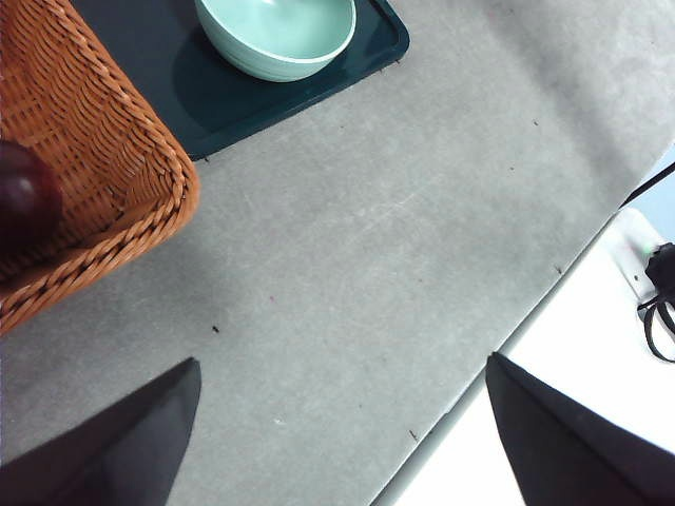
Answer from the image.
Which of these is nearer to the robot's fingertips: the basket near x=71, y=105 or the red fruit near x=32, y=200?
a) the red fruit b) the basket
a) the red fruit
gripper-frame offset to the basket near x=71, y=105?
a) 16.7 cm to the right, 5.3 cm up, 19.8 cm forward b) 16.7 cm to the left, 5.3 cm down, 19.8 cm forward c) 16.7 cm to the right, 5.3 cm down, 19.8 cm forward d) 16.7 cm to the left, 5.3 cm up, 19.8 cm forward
d) 16.7 cm to the left, 5.3 cm up, 19.8 cm forward
